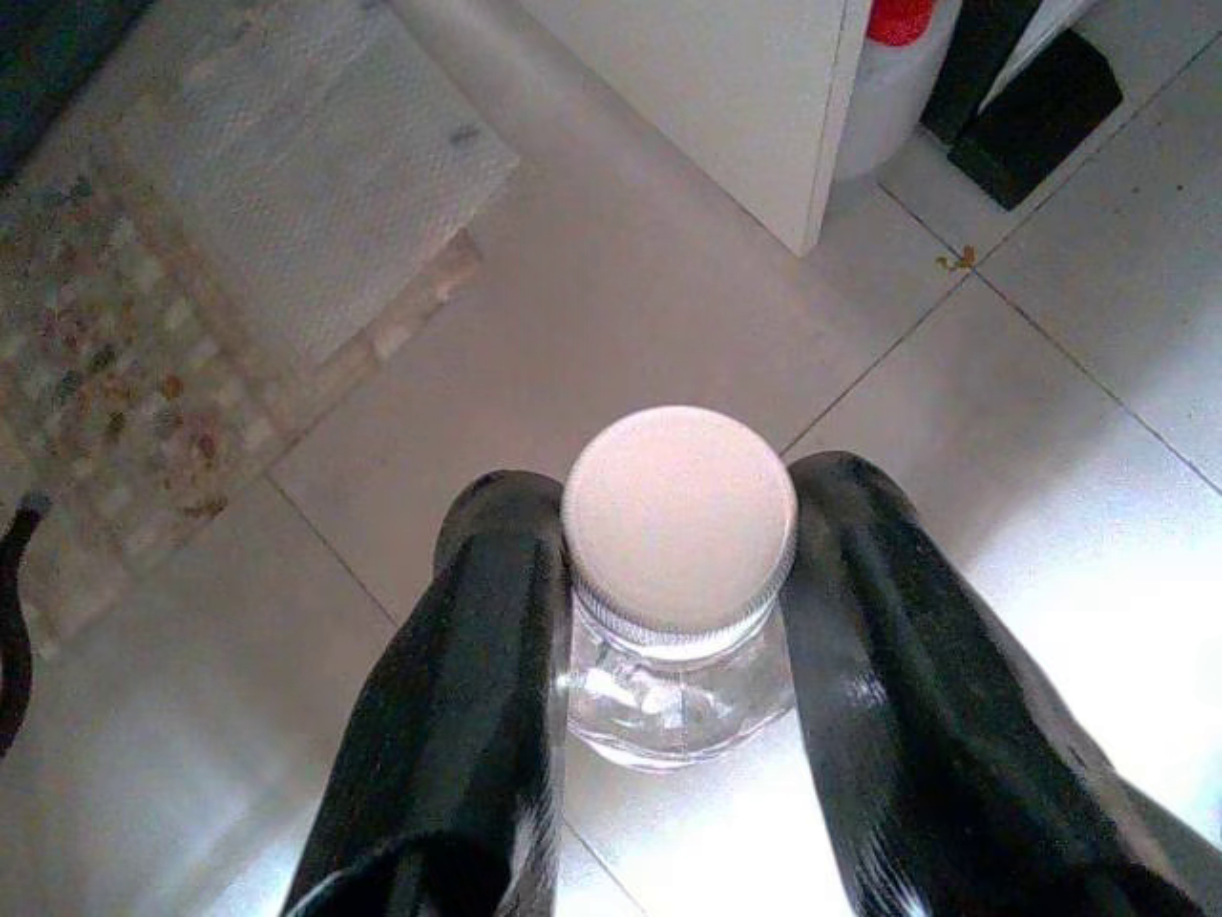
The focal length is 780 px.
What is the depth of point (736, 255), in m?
0.679
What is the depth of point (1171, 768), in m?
0.606
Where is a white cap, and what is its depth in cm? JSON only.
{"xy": [680, 501], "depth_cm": 8.6}
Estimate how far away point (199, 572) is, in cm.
78.9
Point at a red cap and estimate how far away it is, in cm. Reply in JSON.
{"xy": [888, 29], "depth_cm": 42.4}
